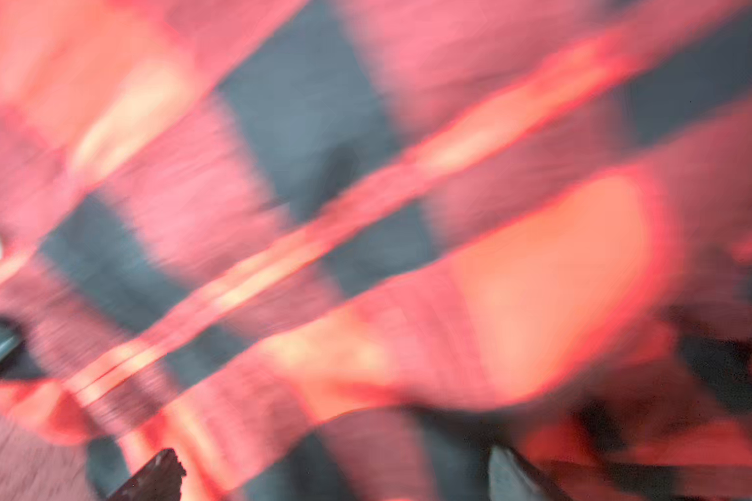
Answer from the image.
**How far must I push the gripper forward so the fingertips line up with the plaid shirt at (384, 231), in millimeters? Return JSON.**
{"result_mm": 19}

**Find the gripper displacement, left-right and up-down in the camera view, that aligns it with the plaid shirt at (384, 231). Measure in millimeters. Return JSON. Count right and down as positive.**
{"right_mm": 13, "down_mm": -60}

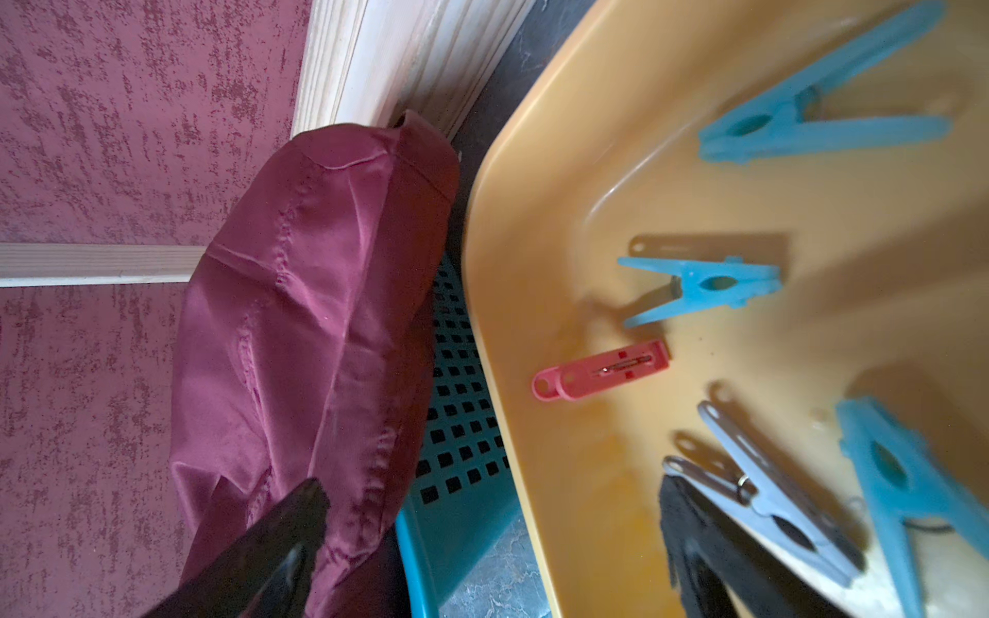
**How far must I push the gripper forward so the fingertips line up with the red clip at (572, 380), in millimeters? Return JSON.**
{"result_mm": 38}

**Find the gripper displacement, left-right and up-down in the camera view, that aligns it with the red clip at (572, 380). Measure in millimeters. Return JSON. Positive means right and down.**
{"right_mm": 29, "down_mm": -9}

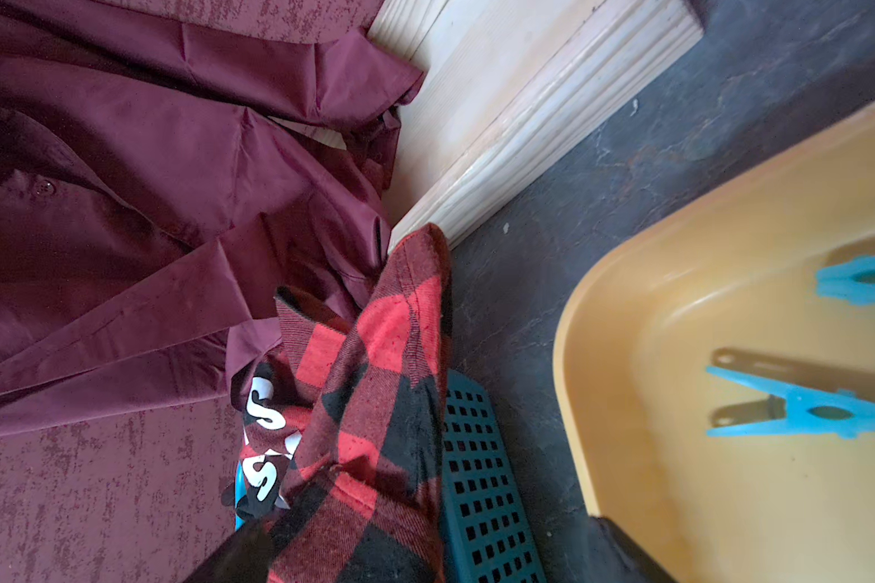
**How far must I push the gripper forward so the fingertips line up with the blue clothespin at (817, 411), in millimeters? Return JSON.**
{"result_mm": 56}

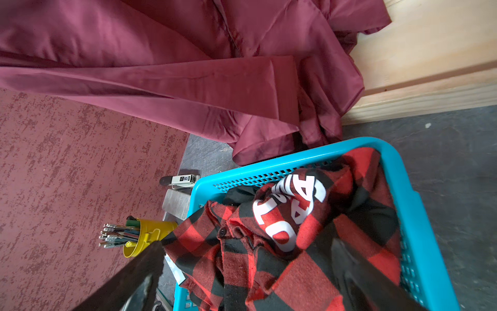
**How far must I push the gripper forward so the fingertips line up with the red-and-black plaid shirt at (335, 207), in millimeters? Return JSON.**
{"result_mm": 80}

